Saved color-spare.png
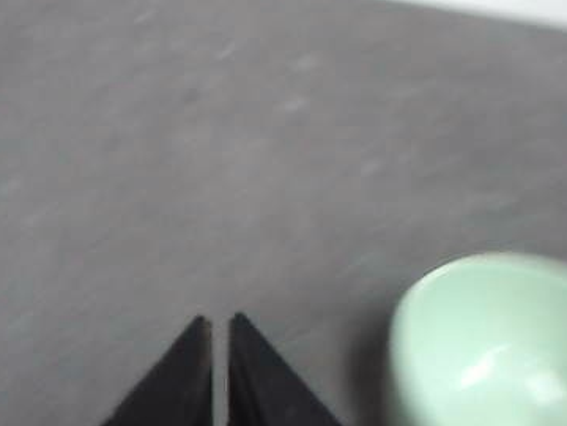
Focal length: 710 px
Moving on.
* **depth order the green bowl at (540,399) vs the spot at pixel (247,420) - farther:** green bowl at (540,399)
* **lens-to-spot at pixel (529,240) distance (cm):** 44.9
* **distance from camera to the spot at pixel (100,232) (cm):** 35.3
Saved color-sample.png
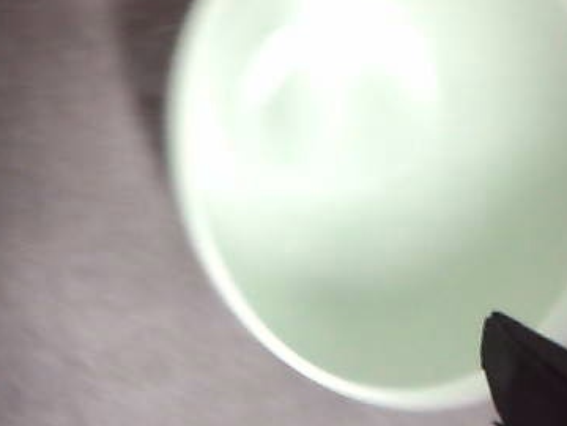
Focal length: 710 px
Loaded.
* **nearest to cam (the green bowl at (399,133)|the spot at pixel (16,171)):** spot at pixel (16,171)
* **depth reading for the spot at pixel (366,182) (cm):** 23.9
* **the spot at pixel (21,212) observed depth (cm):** 20.4
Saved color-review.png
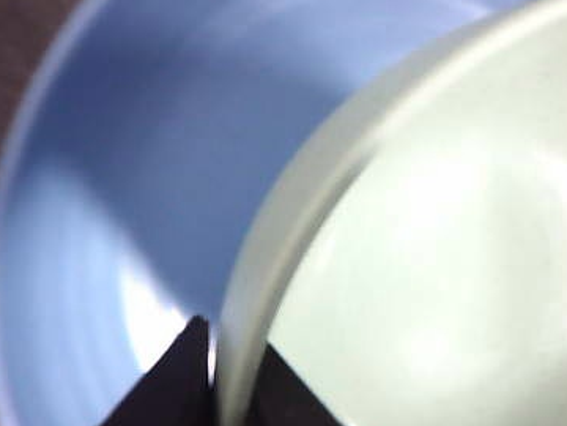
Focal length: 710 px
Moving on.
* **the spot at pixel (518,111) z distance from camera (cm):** 15.1
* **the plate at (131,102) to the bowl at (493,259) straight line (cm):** 9.0
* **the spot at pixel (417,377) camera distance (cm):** 16.7
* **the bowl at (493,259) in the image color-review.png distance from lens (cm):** 16.9
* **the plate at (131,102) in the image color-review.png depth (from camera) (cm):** 16.0
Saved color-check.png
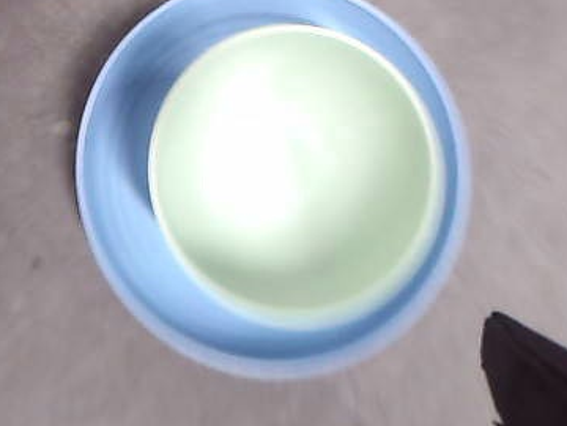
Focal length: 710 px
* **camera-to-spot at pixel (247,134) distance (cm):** 36.9
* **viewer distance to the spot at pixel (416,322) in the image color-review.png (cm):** 16.6
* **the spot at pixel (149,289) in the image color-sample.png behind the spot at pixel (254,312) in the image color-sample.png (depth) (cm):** 4.0
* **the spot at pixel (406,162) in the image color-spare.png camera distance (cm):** 48.7
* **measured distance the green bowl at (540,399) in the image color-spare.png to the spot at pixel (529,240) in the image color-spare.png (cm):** 14.3
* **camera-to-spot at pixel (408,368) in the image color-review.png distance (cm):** 16.6
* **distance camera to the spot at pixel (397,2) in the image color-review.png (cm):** 18.3
